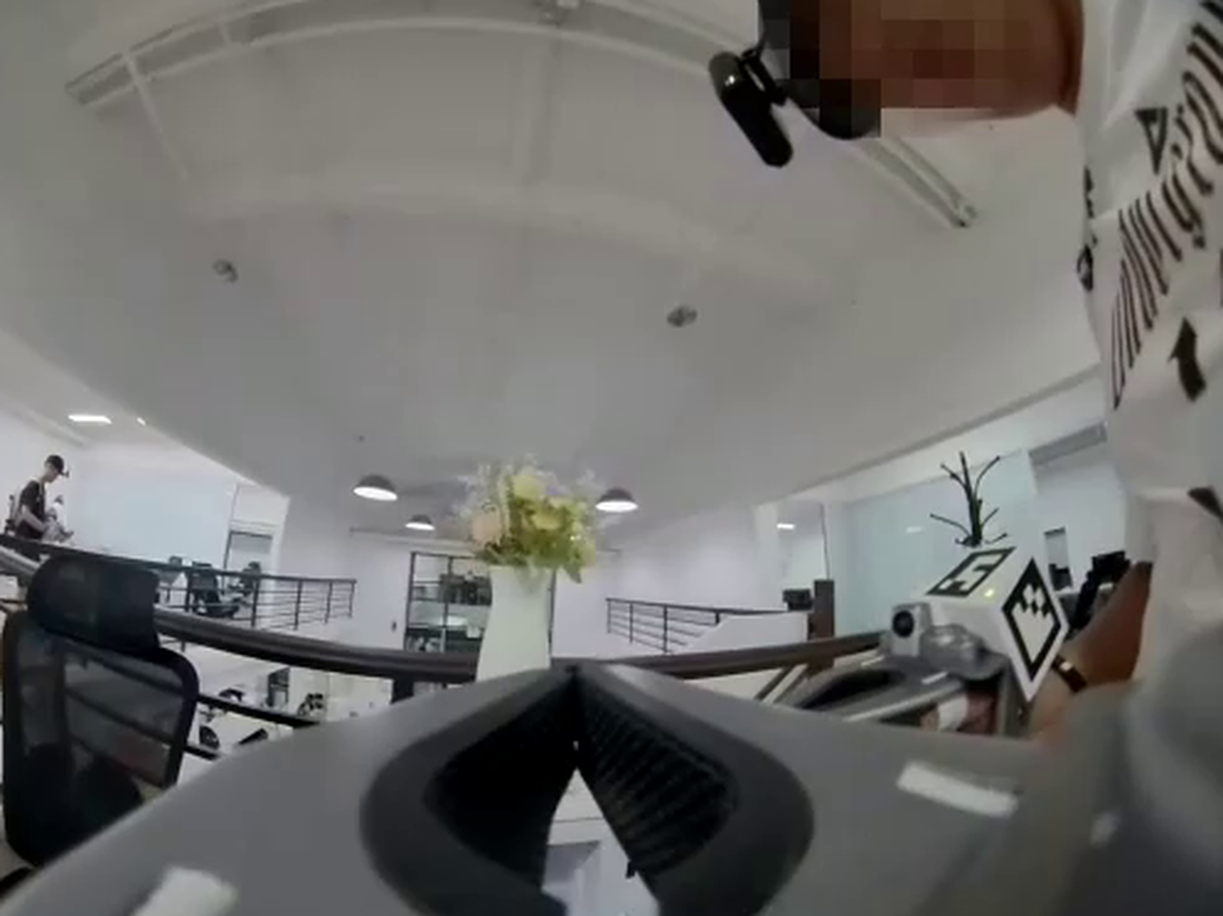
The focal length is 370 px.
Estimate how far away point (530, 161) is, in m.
1.830
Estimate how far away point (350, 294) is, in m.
2.719
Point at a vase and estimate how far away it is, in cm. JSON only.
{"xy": [515, 614], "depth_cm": 41.7}
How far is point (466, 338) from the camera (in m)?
3.252
